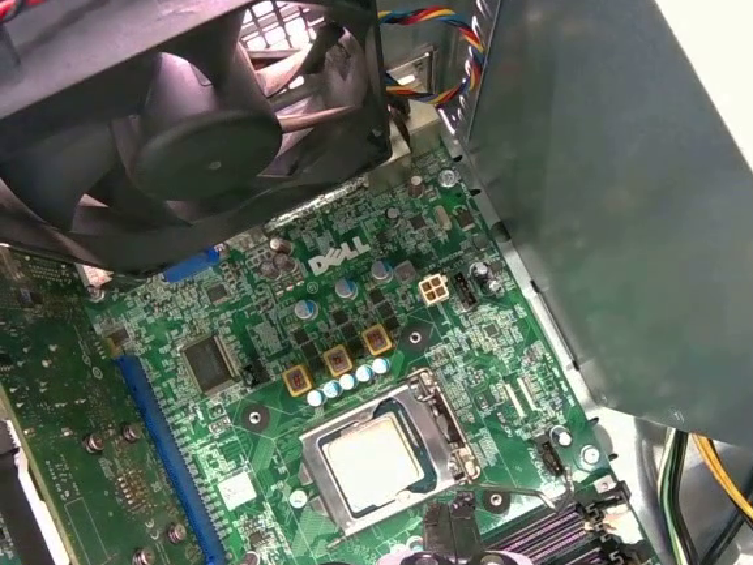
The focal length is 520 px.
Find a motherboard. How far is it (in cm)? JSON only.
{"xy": [253, 414], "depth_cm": 21.6}
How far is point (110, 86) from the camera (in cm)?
10.0
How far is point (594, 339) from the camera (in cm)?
19.1
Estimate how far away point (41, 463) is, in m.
0.15
